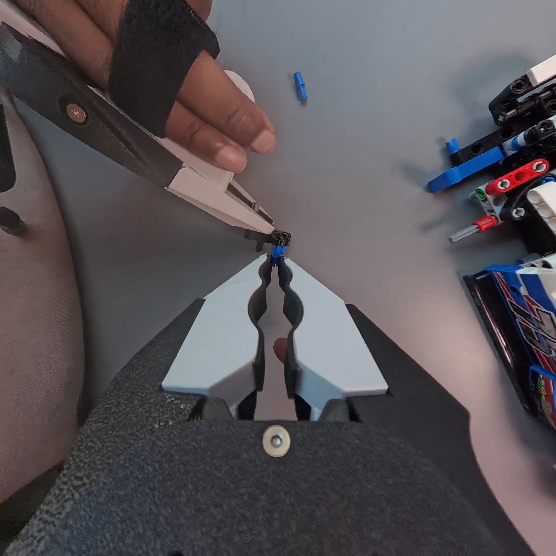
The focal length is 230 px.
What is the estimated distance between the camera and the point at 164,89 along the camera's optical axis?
0.087 metres

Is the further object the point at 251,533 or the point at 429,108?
the point at 429,108

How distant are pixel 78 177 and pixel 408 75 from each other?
0.815 ft

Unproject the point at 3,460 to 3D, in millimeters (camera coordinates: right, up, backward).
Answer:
(-172, -114, -146)

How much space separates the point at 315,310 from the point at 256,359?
3.1cm

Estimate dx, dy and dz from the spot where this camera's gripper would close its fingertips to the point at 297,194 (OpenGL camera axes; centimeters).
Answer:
(1.4, 4.4, -0.9)

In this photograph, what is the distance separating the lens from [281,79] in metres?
0.154

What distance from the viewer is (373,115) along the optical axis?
0.148 m

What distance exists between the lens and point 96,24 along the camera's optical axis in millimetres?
78

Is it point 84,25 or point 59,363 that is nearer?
point 84,25

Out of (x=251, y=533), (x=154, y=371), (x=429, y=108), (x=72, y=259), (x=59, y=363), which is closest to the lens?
(x=251, y=533)

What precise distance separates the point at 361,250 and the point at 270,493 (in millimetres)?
143

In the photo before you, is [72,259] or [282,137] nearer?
[282,137]

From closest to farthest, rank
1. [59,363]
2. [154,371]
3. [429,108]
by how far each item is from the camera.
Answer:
[154,371]
[429,108]
[59,363]

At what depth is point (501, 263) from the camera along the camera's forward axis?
0.476ft

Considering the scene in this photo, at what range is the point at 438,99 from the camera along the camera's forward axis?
0.462 ft

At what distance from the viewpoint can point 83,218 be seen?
0.193 m

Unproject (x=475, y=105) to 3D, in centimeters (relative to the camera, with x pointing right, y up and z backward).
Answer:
(11.7, 10.2, -13.8)

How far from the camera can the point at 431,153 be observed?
5.70 inches

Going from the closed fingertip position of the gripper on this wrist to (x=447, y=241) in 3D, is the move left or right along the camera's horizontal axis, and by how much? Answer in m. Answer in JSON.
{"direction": "right", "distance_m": 0.108}

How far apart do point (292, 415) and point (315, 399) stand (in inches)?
5.15

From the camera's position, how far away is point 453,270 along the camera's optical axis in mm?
150

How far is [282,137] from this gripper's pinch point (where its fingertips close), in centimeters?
8.2

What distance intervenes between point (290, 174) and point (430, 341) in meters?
0.148

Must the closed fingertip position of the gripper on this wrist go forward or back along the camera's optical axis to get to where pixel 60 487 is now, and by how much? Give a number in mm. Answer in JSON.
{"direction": "back", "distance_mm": 106}

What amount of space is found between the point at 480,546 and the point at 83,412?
0.286 m

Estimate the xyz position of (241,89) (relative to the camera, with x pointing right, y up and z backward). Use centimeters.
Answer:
(-1.6, 8.4, -10.4)
